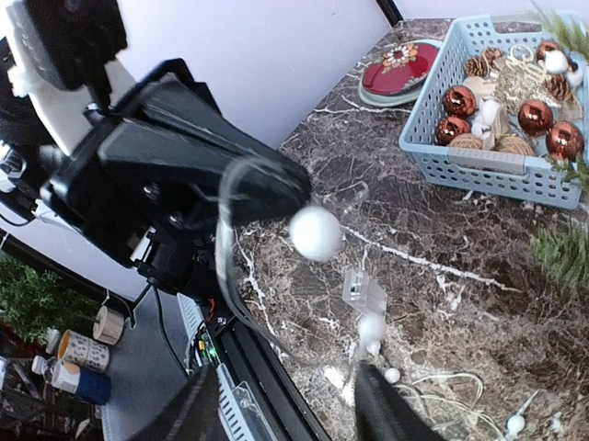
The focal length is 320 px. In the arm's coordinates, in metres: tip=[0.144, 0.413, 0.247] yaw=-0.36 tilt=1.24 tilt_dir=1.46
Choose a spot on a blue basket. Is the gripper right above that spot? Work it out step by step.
Blue basket: at (518, 176)
Where the gripper would land: (434, 407)
Gap right in the picture ≈ 0.151 m
Gap up in the picture ≈ 0.174 m
Picture right, in the arm's axes = (cos(yaw), sin(yaw)) = (cos(-0.36), sin(-0.36)) = (0.936, -0.352)
Picture up, in the arm's axes = (-sin(yaw), cos(yaw)) = (0.352, 0.936)
Move = gap right × picture right + gap up × picture up = 0.151 × (0.936, -0.352) + 0.174 × (0.352, 0.936) = (0.203, 0.110) m
New position = tip + move = (0.144, 0.413) + (0.203, 0.110) = (0.347, 0.523) m
Distance to move = √(0.203² + 0.110²) = 0.231 m
Lined up (within 0.02 m)? 0.231 ≥ 0.02, so no
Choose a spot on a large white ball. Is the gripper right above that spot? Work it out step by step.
Large white ball: at (316, 230)
Where the gripper would land: (434, 407)
Gap right in the picture ≈ 0.026 m, ignoring height (the point only appears left of the landing spot because of the viewpoint)
Gap up in the picture ≈ 0.038 m
Picture right, in the arm's axes = (cos(yaw), sin(yaw)) = (cos(-0.36), sin(-0.36)) = (0.936, -0.352)
Picture up, in the arm's axes = (-sin(yaw), cos(yaw)) = (0.352, 0.936)
Move = gap right × picture right + gap up × picture up = 0.026 × (0.936, -0.352) + 0.038 × (0.352, 0.936) = (0.038, 0.026) m
New position = tip + move = (0.144, 0.413) + (0.038, 0.026) = (0.182, 0.439) m
Distance to move = √(0.038² + 0.026²) = 0.046 m
Lined up (within 0.02 m)? 0.046 ≥ 0.02, so no
